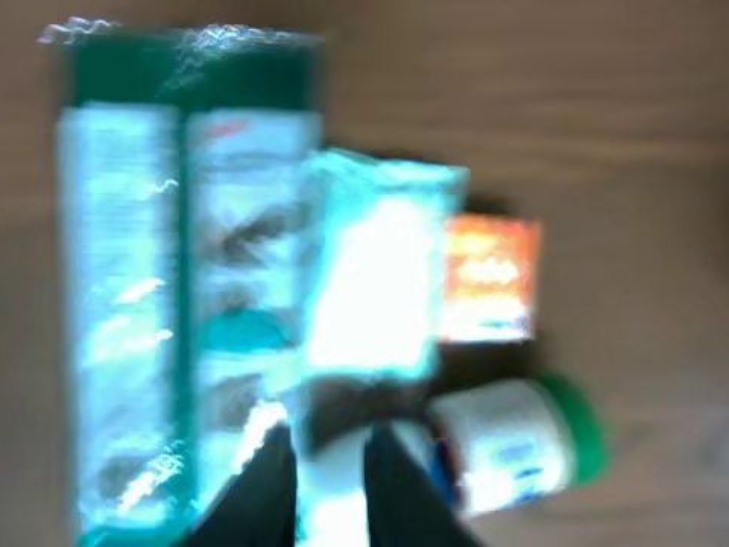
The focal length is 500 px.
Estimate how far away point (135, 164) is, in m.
0.272
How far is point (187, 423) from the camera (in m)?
0.285
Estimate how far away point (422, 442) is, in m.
0.280
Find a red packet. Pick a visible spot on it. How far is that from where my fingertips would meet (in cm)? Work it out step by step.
Where the fingertips would meet: at (323, 449), depth ≈ 9.5 cm
Red packet: at (492, 242), depth ≈ 29.0 cm
Ahead = object depth − fingertip depth = 29.0 − 9.5 = 19.5 cm
Right of the fingertips ≈ 9.7 cm
Down from the fingertips ≈ -5.3 cm
Total distance = √(ahead² + right² + down²) = √(19.5² + 9.7² + (-5.3)²) = 22.4 cm
